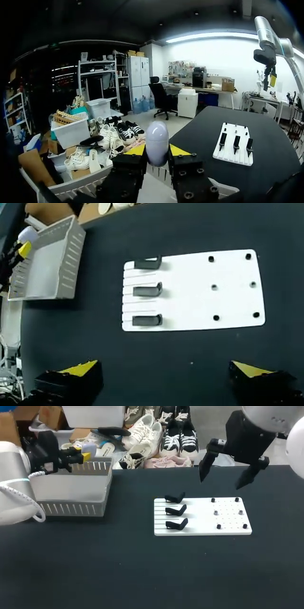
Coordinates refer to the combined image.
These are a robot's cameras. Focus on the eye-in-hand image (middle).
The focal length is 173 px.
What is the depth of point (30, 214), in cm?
108.8
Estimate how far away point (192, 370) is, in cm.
32.5
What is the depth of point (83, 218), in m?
0.84
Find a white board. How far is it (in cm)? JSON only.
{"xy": [228, 292], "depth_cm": 32.7}
